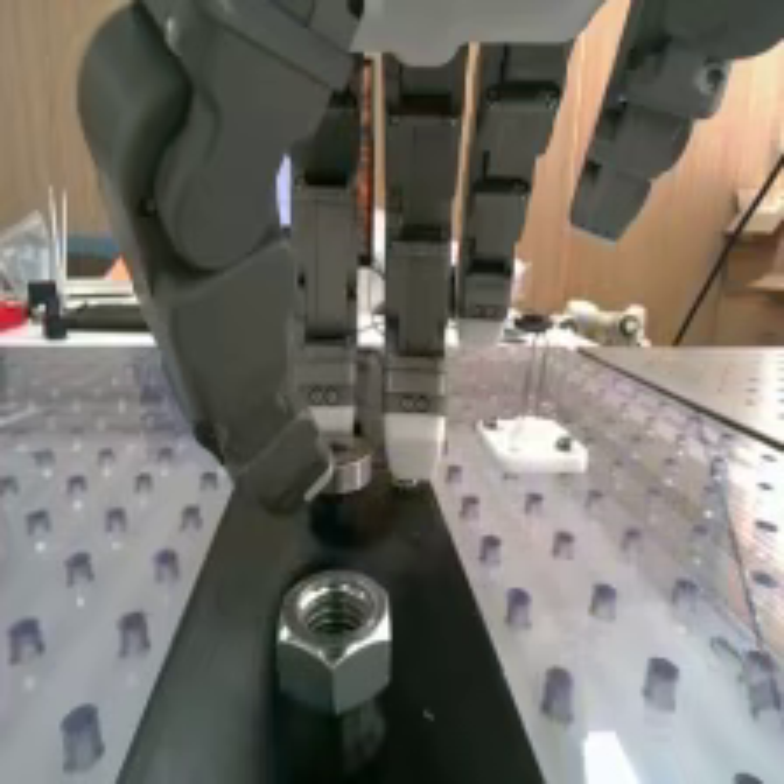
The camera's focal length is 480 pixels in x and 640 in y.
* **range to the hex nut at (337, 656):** 7.2 cm
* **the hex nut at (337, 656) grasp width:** 1.8 cm
